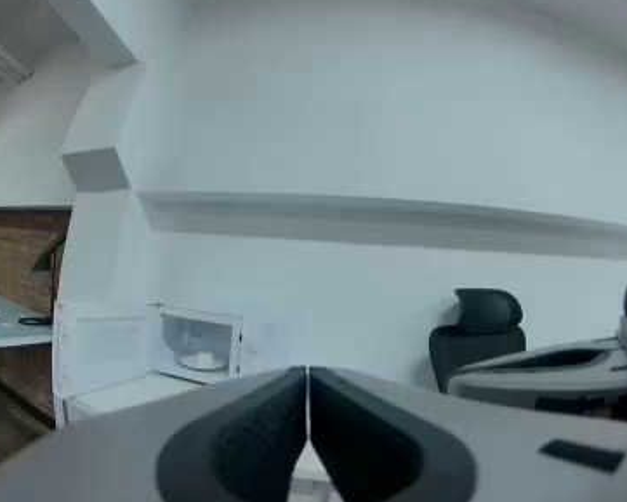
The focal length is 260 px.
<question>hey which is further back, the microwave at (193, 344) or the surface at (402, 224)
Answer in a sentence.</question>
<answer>Between the microwave at (193, 344) and the surface at (402, 224), the one lying at greater depth is the surface at (402, 224).</answer>
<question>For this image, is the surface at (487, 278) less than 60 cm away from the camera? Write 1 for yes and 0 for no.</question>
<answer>0</answer>
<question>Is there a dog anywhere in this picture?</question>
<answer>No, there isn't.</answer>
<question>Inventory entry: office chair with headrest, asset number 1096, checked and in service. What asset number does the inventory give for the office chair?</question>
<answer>The inventory lists the office chair as asset number 1096.</answer>
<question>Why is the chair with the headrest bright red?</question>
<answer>It's actually black.</answer>
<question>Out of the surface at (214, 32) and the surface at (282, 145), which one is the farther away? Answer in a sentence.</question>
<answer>Between the surface at (282, 145) and the surface at (214, 32), the one that lies farther from the camera is the surface at (214, 32).</answer>
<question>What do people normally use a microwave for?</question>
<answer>It is normally used for heating up food and drinks.</answer>
